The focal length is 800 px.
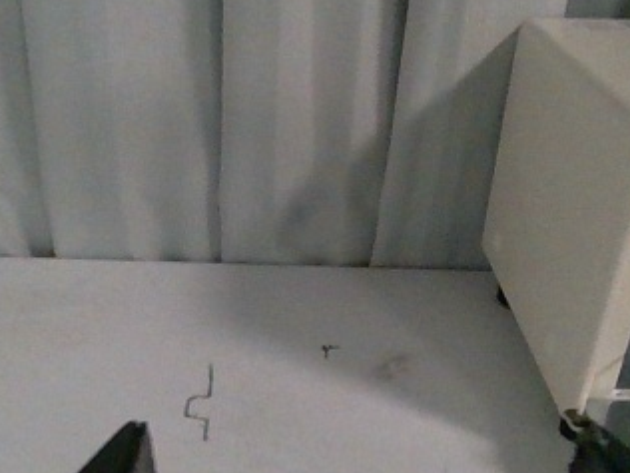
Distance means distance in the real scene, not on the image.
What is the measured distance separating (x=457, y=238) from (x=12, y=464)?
0.345 meters

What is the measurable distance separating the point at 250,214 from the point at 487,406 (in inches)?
8.40

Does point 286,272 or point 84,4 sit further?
point 286,272

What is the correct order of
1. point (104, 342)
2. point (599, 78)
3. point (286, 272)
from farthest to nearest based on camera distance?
point (286, 272), point (104, 342), point (599, 78)

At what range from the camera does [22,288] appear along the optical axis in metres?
0.587

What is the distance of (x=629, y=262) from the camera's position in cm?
38.0

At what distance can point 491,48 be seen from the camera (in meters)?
0.525

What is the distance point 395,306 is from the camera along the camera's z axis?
595 mm

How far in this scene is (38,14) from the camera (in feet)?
1.616

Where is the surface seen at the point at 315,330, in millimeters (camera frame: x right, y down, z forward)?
(0, 66, 561)

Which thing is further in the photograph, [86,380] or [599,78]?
[86,380]

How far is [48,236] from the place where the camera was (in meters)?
0.592

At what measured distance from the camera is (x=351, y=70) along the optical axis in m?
0.531

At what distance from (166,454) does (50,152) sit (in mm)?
228

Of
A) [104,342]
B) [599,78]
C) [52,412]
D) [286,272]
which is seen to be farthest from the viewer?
[286,272]

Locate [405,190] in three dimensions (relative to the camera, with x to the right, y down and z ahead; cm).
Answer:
(6.4, -3.2, 57.3)

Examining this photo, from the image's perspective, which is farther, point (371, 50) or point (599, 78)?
point (371, 50)

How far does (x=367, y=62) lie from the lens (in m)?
0.530

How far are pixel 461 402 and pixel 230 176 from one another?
219mm

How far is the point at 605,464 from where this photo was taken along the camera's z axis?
92mm

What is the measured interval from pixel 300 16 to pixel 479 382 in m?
0.260

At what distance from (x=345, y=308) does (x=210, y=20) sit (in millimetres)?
225

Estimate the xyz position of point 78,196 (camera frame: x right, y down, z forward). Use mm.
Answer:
(-170, -29, 565)
